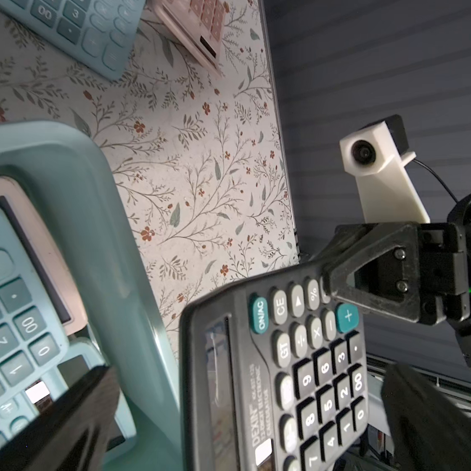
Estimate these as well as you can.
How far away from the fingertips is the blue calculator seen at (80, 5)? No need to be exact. Roughly 348 millimeters.
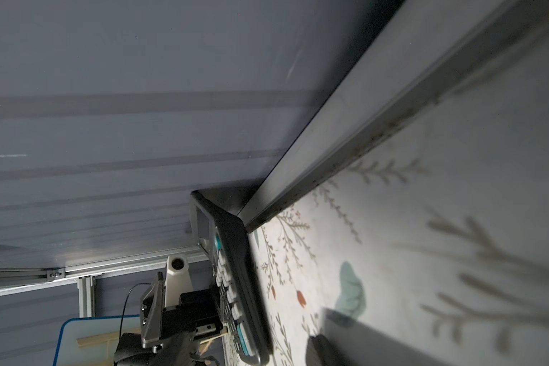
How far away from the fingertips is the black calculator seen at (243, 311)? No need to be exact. Roughly 76 millimeters.
